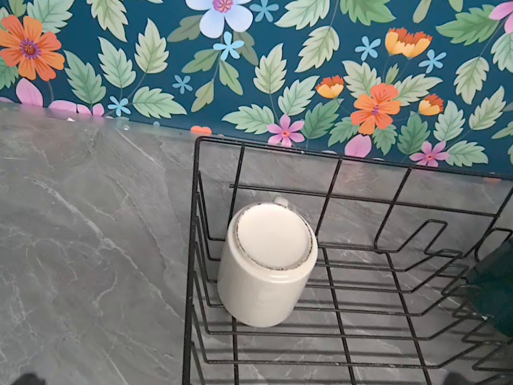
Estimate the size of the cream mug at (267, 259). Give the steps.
Actual size ≈ 11.8 cm
Edge pixels: (254, 326), (281, 197)
Size in pixels = √((281 − 254)² + (326 − 197)²) = 132 px
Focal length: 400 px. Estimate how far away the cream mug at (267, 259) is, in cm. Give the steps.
Depth = focal length × actual size ÷ size in pixels = 400 × 11.8 ÷ 132 = 35.8 cm
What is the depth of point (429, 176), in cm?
63.0
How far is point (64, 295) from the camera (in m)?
0.39
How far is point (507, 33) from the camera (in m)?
0.53
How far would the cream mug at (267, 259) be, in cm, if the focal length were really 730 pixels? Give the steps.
Depth = focal length × actual size ÷ size in pixels = 730 × 11.8 ÷ 132 = 65.3 cm
